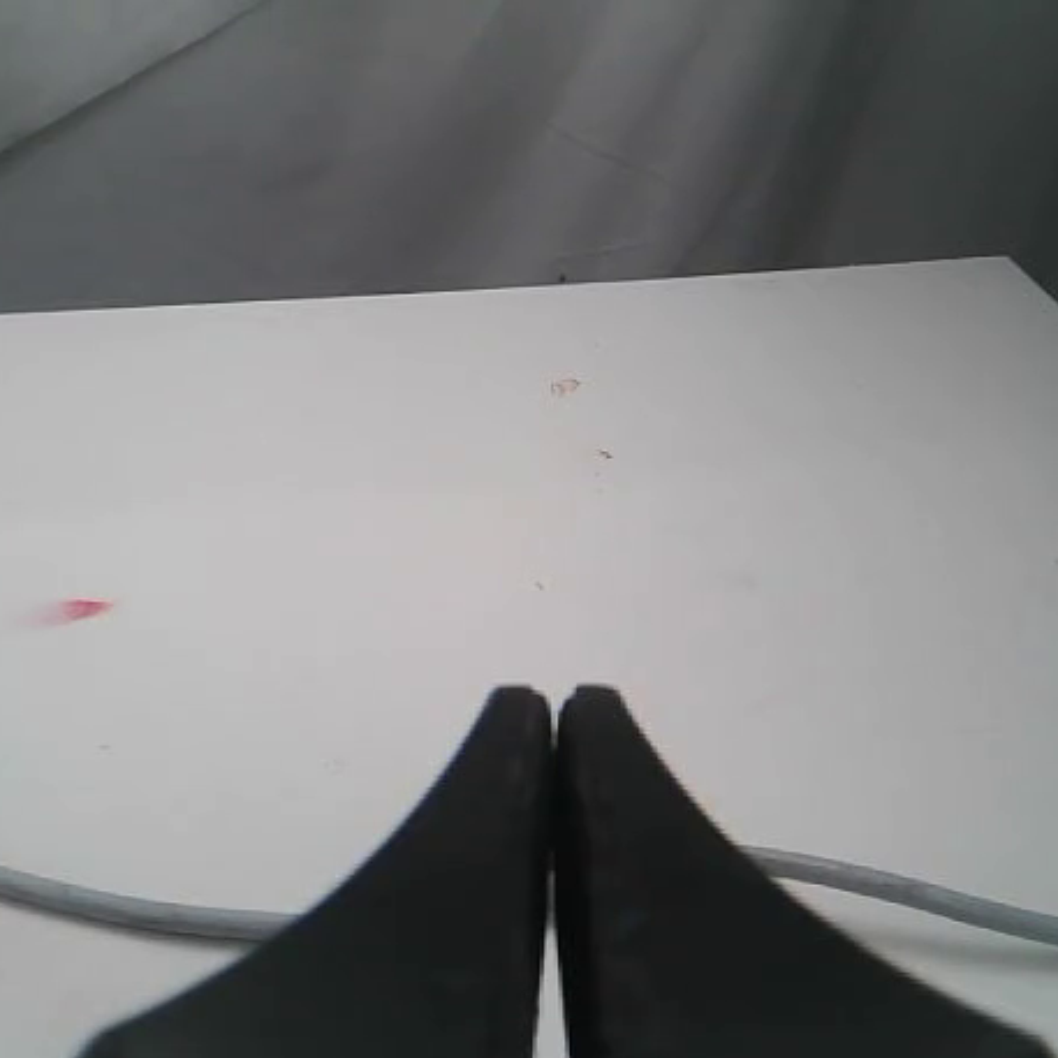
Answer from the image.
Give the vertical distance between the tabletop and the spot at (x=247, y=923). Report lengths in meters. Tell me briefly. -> Relative to the tabletop, the height of the spot at (x=247, y=923) is 0.00 metres.
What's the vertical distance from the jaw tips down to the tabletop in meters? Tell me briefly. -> The tool tip's height over the tabletop is 0.17 metres.
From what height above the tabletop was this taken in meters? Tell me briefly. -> The lens's height over the tabletop is 0.27 metres.
